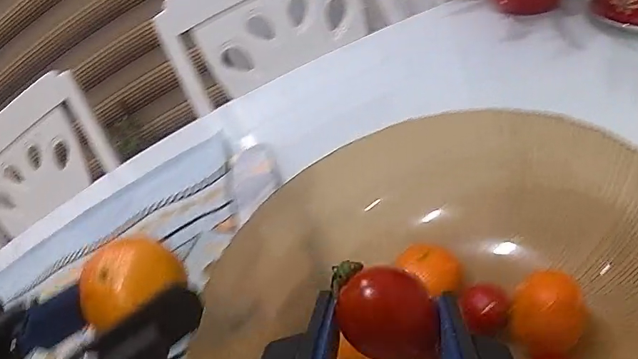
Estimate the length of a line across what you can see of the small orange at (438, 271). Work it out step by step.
Real span ≈ 3.9 cm
Endpoints: (408, 247), (459, 288)
Span in pixels = √((459 − 408)² + (288 − 247)²) = 65 px
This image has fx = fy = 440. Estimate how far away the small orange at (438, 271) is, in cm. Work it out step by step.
Depth = focal length × real span / span in pixels = 440 × 3.9 / 65 = 26.4 cm
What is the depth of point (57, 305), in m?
0.131
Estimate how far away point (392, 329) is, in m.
0.107
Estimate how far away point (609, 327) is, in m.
0.209
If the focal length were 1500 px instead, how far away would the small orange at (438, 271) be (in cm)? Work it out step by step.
Depth = focal length × real span / span in pixels = 1500 × 3.9 / 65 = 90.0 cm
